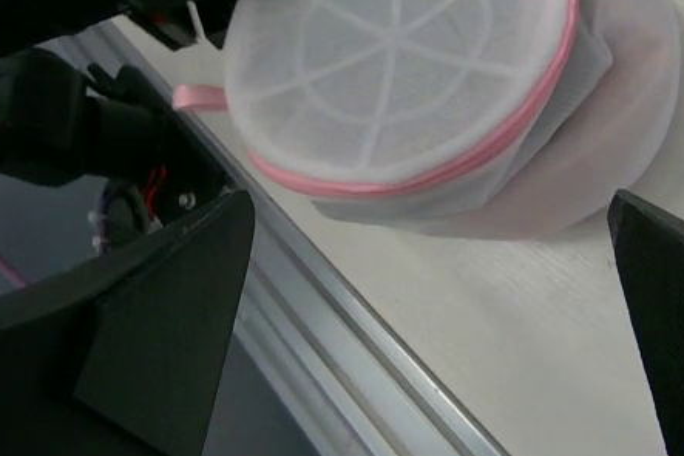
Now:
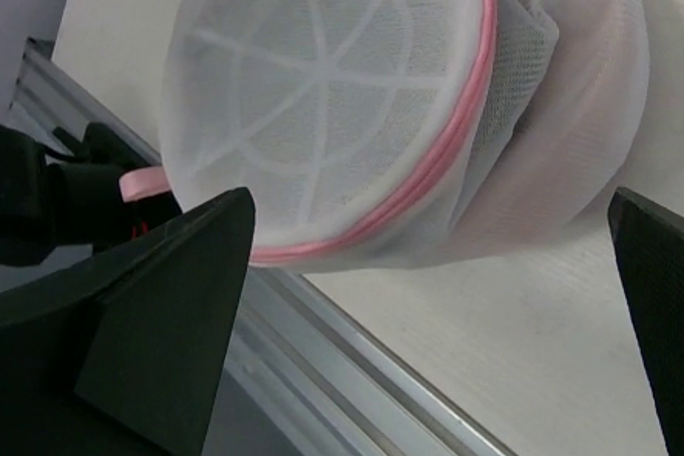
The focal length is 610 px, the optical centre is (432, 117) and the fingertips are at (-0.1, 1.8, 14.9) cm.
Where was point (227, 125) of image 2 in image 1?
[292, 64]
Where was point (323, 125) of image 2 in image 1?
[388, 86]
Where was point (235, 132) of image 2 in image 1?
[299, 72]
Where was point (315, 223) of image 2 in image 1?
[374, 168]
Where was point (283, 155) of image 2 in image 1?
[344, 104]
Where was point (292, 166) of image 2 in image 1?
[353, 115]
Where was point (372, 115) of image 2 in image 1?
[440, 87]
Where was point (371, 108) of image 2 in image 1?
[439, 81]
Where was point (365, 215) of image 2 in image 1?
[426, 171]
